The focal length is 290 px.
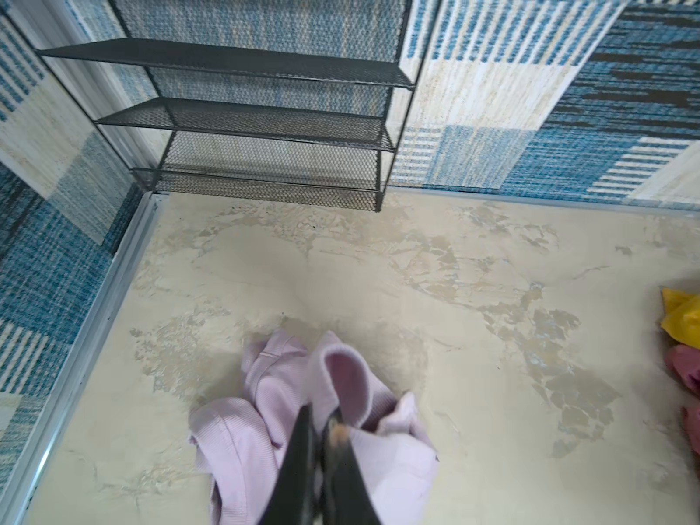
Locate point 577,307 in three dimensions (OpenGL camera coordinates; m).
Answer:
(0.311, -0.058, -0.447)

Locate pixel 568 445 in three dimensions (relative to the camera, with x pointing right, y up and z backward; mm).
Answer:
(245, -193, -370)

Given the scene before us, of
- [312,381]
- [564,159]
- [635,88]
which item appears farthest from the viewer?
[564,159]

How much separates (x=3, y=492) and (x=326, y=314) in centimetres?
44.7

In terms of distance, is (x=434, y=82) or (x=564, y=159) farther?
(x=564, y=159)

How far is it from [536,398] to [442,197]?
298 mm

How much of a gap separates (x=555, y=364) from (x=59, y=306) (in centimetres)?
67.6

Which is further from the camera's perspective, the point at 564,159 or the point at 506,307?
the point at 564,159

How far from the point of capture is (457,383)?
38.7 cm

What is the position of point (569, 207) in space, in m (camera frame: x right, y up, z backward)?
(0.361, 0.087, -0.531)

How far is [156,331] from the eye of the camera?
0.378 metres

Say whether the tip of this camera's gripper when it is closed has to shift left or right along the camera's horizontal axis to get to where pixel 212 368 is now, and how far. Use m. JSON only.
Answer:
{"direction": "left", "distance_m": 0.167}

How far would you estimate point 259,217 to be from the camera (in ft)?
1.548

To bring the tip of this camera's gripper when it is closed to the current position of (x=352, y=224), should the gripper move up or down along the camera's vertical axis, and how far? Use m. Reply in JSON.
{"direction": "up", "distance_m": 0.107}

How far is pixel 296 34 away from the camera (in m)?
0.343

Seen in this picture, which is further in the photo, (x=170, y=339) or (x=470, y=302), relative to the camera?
(x=470, y=302)

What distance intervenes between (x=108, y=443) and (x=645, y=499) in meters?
0.592

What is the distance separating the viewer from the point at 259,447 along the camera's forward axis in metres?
0.279

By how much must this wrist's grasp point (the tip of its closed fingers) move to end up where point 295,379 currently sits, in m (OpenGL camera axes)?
(-0.051, -0.070, -0.225)

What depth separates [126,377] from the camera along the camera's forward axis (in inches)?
13.78

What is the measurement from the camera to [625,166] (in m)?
0.503

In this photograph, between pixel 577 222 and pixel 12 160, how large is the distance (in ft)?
2.584

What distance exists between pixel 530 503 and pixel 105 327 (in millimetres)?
558

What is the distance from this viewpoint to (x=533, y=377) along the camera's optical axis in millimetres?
400

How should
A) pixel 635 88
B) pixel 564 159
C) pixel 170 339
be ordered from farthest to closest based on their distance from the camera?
pixel 564 159
pixel 635 88
pixel 170 339

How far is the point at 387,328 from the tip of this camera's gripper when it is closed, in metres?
0.322

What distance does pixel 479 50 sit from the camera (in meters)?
0.363
